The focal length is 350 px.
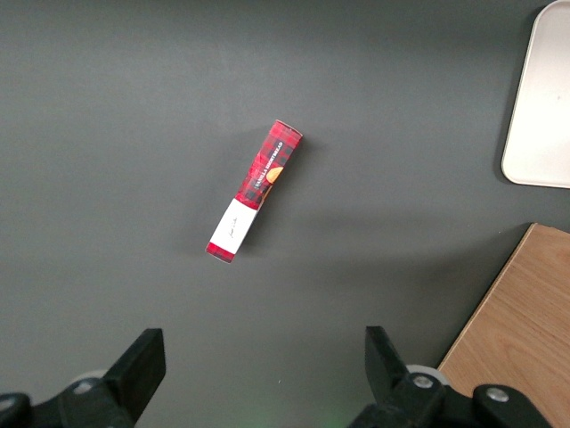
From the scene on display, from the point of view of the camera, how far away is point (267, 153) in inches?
18.03

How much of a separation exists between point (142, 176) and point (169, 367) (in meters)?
0.38

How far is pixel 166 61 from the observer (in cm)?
49.3

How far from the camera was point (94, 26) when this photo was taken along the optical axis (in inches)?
18.90

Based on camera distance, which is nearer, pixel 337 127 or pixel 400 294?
pixel 337 127

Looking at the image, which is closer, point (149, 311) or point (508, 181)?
point (508, 181)

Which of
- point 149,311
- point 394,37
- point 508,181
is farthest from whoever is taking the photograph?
point 149,311

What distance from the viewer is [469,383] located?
0.58 metres

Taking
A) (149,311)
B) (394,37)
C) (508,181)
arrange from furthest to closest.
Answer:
(149,311), (508,181), (394,37)

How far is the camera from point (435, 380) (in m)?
0.10

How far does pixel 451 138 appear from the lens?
524 mm

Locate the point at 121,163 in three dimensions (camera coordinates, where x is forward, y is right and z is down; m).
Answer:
(0.533, -0.257, -0.085)

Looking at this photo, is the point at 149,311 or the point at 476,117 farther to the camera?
the point at 149,311

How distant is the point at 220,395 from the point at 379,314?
0.34 meters

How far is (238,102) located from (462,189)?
1.228 ft

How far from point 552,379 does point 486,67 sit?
1.391ft

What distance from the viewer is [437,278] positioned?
0.59 metres

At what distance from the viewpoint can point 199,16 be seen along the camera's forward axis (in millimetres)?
477

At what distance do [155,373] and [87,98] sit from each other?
1.660 feet

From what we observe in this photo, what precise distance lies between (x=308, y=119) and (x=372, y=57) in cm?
12.5

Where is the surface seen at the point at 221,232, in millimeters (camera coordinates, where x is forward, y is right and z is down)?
(511, -98, 20)

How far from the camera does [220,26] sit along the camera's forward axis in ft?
1.58

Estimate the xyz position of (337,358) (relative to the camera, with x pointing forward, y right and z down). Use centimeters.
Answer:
(63.3, 9.1, 25.7)
